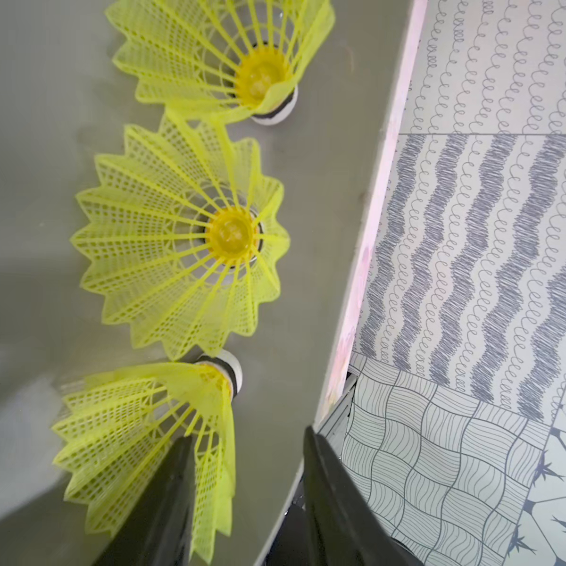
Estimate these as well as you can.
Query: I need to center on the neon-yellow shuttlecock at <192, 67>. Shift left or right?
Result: Left.
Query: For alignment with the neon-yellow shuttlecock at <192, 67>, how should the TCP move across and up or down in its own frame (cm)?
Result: Left: 2.1 cm, then up: 9.9 cm.
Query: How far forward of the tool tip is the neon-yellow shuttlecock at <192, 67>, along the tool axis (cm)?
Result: ~7.4 cm.
